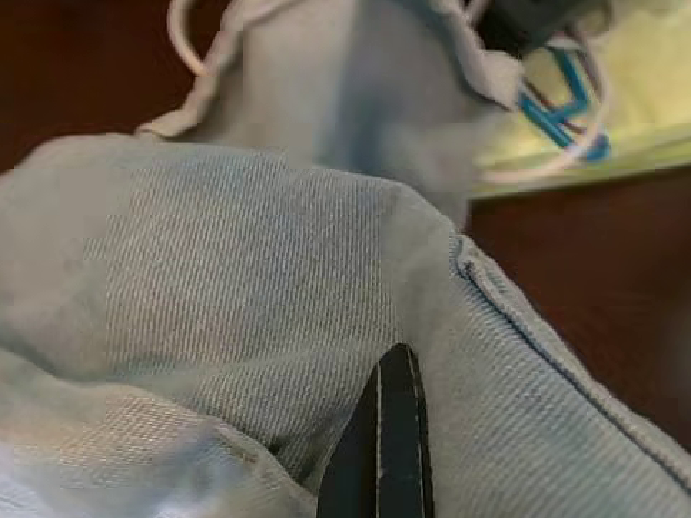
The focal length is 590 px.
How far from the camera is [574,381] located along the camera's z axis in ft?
0.232

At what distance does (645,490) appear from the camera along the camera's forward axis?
59 millimetres

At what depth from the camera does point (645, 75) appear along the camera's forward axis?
0.312 m

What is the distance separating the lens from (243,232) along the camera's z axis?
0.404 ft

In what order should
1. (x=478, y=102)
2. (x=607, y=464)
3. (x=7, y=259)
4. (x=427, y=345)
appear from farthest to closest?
(x=478, y=102), (x=7, y=259), (x=427, y=345), (x=607, y=464)

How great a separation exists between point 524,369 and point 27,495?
9.2 cm

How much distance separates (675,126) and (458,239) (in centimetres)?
24.8

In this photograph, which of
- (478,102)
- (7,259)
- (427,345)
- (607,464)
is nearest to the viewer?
(607,464)

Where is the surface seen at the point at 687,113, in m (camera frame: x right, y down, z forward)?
(0.181, -0.077, 0.299)

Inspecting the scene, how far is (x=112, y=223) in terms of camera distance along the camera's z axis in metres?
0.125

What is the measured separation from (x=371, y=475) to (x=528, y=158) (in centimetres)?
22.9

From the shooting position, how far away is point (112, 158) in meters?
0.132

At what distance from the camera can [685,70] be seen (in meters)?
0.317

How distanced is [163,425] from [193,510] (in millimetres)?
18

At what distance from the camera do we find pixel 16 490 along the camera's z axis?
108mm

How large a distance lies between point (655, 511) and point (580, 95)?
27.7 centimetres

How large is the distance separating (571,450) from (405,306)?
53mm

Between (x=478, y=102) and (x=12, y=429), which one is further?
(x=478, y=102)

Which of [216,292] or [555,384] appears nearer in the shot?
[555,384]

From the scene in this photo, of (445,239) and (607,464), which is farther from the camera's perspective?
(445,239)

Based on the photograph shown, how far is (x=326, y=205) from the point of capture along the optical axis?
12.7cm

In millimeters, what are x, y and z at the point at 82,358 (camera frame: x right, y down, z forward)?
(-51, 19, 116)

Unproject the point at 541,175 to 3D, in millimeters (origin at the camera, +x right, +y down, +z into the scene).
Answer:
(95, -41, 279)
